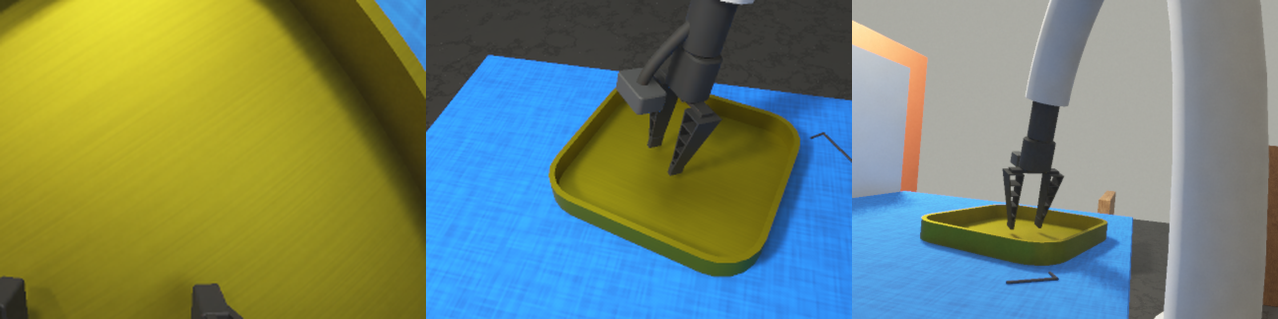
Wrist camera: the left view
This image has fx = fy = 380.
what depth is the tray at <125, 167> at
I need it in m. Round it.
0.12
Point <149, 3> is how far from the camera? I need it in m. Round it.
0.13
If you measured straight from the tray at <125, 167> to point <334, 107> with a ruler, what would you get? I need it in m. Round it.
0.08
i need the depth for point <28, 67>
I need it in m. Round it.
0.11
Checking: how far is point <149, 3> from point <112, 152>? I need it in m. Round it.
0.06
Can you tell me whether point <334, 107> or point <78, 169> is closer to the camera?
point <78, 169>
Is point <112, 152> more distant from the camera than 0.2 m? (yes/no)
no
